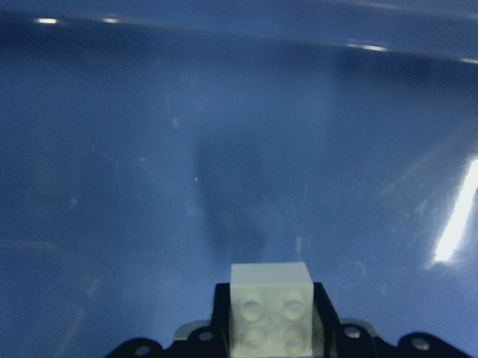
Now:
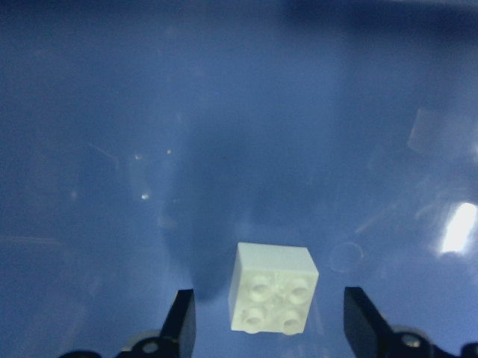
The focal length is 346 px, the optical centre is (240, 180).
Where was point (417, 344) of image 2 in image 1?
on the gripper
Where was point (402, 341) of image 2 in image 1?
on the gripper
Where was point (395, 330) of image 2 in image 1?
on the gripper
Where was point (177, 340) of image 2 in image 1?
on the gripper
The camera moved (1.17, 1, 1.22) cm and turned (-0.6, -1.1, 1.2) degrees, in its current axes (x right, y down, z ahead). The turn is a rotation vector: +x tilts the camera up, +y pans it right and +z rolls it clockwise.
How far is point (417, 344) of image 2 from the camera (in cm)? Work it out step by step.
Match in image 1: it moves with the camera, so can't triangulate
Depth by eye ≈ 10.4 cm
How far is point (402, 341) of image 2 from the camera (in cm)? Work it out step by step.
Match in image 1: it moves with the camera, so can't triangulate
Depth by eye ≈ 10.8 cm
